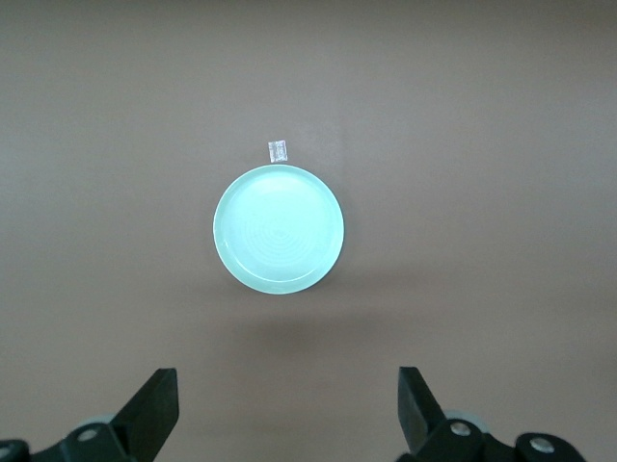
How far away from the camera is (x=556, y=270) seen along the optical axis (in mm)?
547

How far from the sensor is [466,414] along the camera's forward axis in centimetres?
56.9

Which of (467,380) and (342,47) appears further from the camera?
(467,380)

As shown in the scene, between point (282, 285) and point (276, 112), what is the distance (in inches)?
9.81

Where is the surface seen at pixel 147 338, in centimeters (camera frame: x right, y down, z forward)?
(-24.6, 15.5, 55.9)

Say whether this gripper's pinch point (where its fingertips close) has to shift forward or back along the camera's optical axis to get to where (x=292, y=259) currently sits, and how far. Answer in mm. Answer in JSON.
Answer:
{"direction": "forward", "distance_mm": 383}

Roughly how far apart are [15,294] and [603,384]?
0.897 meters

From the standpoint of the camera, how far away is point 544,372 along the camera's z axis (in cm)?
56.3

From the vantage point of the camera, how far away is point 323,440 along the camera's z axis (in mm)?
574

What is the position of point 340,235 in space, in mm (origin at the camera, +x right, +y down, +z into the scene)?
(41, 0, 531)

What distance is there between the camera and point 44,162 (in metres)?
0.535

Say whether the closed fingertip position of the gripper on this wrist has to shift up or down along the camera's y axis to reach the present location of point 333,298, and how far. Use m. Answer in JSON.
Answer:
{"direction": "down", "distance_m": 0.032}

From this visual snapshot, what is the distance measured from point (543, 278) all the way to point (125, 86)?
66.6cm

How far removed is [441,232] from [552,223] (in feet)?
0.539

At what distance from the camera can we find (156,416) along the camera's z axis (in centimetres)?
13.0

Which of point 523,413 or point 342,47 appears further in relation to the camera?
point 523,413

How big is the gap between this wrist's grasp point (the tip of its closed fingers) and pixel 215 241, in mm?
394

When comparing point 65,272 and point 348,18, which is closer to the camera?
point 348,18

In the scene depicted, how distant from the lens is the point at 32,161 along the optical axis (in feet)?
1.753

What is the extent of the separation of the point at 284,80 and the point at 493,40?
297 mm

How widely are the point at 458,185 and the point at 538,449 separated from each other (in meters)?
0.487

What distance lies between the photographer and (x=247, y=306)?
0.555m

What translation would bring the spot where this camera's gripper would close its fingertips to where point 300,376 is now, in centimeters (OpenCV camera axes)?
(-0.7, 15.3, 40.0)

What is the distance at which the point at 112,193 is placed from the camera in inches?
21.21

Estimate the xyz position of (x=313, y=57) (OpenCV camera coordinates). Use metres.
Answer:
(0.003, -0.249, 0.521)
